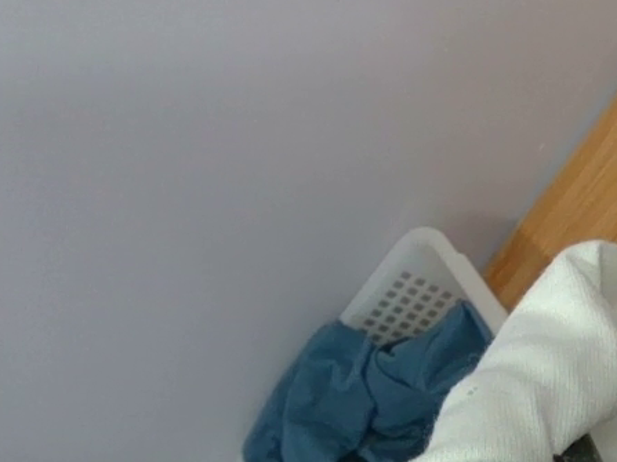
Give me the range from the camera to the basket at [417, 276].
28.4in.

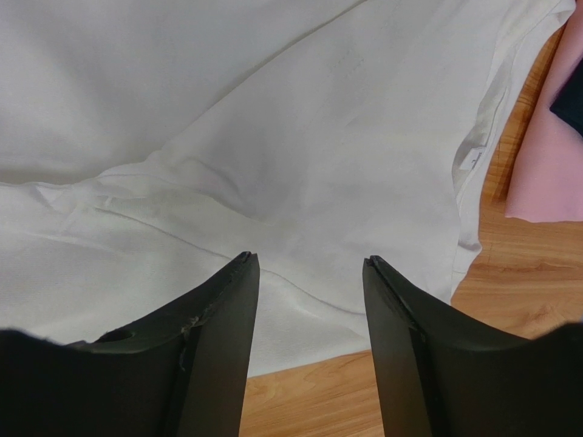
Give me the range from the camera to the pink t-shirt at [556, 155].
9.4in.

